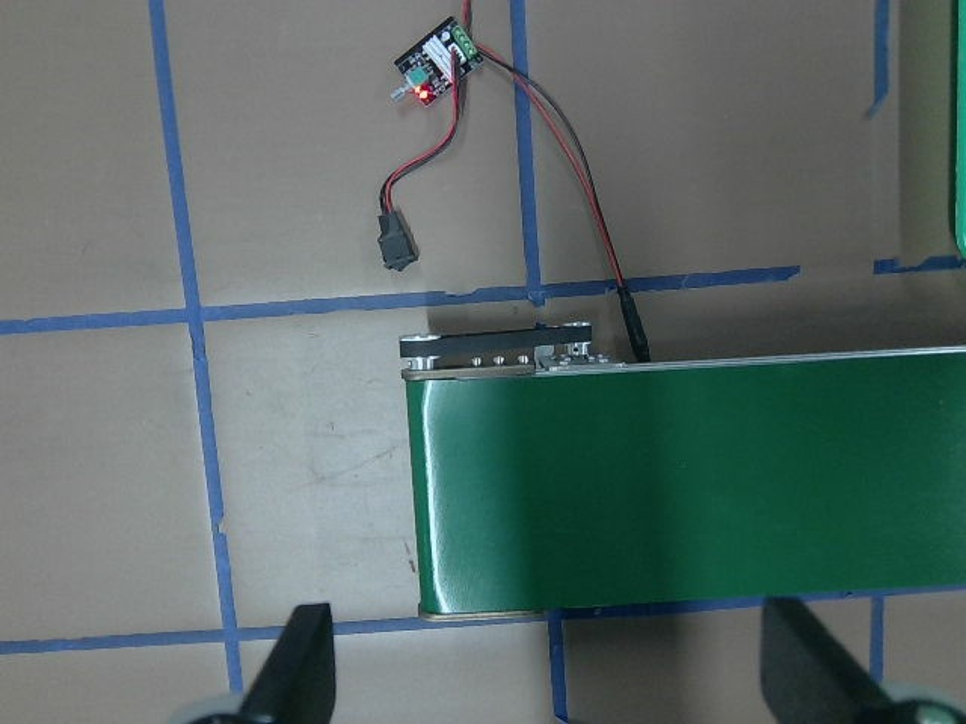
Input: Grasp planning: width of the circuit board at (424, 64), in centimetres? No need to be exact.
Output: About 3 centimetres, judging by the image.
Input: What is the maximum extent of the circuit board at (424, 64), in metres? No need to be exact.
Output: I'd put the circuit board at (424, 64) at 0.05 metres.
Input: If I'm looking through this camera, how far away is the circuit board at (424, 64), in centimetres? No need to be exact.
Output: Around 47 centimetres.
